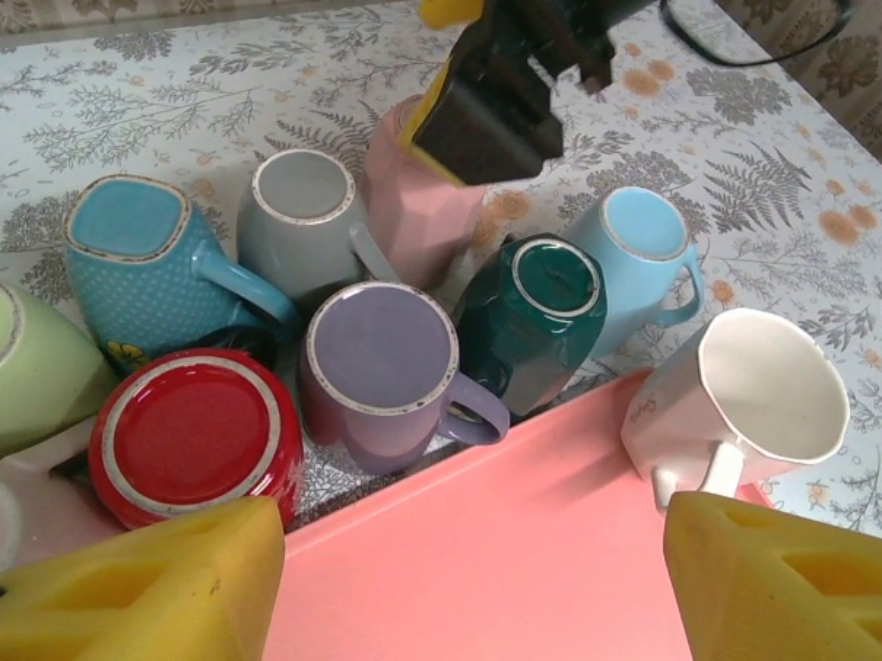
- Were the grey mug at (x=304, y=238) swapped with the light blue mug at (x=631, y=229), would the grey mug at (x=304, y=238) move toward the left side of the frame?
= no
- Which side, left or right, should the arm veer to deliberately nudge the light blue mug at (x=631, y=229)?
= right
- If the photo is trimmed a little at a time from the top, which of the cream mug at (x=745, y=406) or the light blue mug at (x=631, y=229) gets cut off first?
= the light blue mug
- If the grey mug at (x=304, y=238) got shoved away from the cream mug at (x=745, y=406), would it move to the right from the camera's view?
= no
- Would shifting the gripper to the left, as the camera sees it, shrink its sideways misalignment with the cream mug at (x=745, y=406)?
= no
